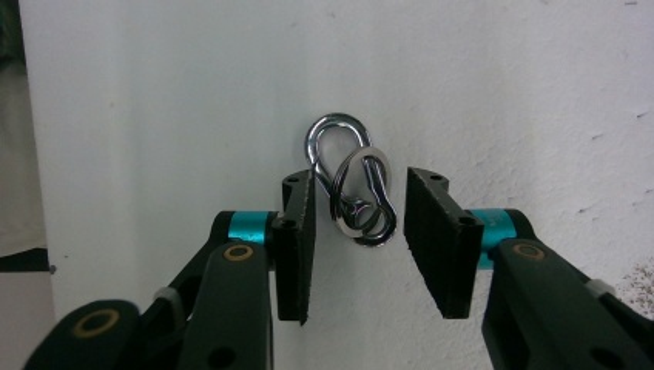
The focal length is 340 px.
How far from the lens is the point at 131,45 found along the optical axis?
12.4 centimetres

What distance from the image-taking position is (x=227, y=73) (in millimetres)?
124

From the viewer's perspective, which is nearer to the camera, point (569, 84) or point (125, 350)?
point (125, 350)

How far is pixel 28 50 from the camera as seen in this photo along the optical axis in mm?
123

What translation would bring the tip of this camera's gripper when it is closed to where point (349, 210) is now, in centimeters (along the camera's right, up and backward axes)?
(0.0, -0.1, -1.0)

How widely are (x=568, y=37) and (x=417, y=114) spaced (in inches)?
2.56

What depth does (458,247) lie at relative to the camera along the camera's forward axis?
0.070 meters

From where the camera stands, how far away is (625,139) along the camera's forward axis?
12.5cm

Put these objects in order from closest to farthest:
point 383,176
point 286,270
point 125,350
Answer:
1. point 125,350
2. point 286,270
3. point 383,176

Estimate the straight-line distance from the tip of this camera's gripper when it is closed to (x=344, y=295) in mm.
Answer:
34

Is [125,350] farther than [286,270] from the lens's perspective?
No

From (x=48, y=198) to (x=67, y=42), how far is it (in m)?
0.058

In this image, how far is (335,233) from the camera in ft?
0.408

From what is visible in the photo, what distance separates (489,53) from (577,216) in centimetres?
7.0

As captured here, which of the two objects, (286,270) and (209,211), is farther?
(209,211)

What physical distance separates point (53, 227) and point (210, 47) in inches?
3.49

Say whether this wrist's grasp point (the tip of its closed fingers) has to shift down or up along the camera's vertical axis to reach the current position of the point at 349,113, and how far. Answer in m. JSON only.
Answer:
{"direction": "up", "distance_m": 0.035}

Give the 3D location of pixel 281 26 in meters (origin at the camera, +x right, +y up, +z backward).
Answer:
(-0.017, 0.059, -0.125)

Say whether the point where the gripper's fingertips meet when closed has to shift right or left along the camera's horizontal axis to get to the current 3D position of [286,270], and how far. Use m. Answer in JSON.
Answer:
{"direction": "left", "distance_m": 0.018}

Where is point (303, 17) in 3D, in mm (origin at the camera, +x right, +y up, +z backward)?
(-9, 63, -125)

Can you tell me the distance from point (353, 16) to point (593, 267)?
13.0 cm

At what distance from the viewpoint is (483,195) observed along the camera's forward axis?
4.89 inches

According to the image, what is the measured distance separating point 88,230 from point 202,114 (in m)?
0.060

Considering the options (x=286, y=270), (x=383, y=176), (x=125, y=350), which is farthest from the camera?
(x=383, y=176)

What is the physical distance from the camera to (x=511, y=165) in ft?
0.409

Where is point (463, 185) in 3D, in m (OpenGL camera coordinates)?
(0.051, 0.000, -0.124)

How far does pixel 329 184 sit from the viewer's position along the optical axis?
0.123 m
